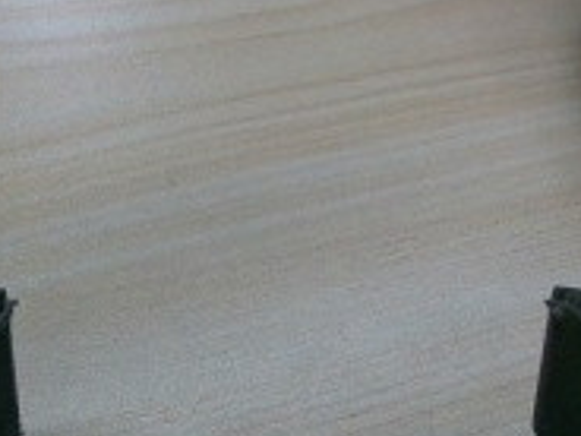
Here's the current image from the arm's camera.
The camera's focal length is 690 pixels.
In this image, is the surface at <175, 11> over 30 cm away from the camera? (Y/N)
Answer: N.
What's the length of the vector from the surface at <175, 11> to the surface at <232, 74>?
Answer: Straight line: 2.6 cm.
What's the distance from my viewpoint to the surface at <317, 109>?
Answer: It's 15.8 cm away.
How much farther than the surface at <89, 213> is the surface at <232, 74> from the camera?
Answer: 2.9 cm behind.
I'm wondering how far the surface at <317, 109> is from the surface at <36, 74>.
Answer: Best guess: 6.3 cm.
